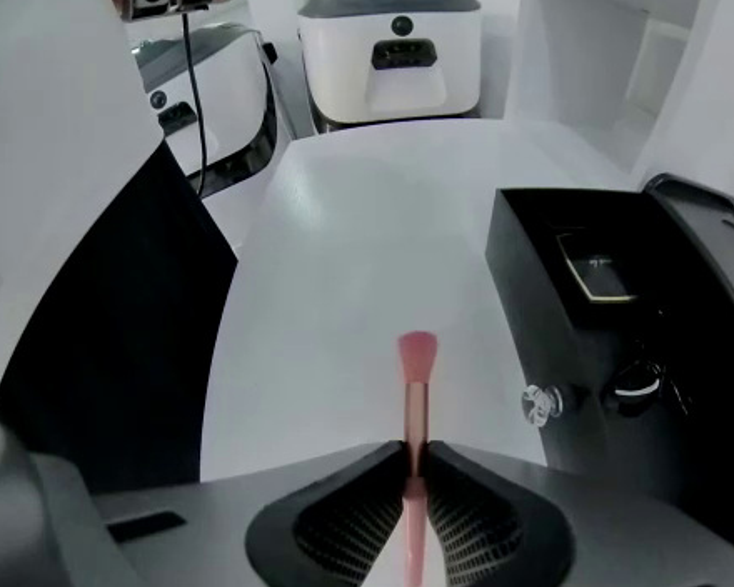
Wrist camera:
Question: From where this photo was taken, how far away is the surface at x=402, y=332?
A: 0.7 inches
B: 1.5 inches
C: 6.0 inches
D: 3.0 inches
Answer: C

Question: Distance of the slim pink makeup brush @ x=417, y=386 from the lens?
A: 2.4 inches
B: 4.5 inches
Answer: B

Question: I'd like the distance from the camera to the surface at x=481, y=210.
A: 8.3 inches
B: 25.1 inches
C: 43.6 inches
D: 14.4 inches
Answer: A

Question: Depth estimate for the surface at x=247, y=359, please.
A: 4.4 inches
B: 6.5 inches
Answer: B

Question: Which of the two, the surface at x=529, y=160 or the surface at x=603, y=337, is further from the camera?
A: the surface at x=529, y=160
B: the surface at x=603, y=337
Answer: A

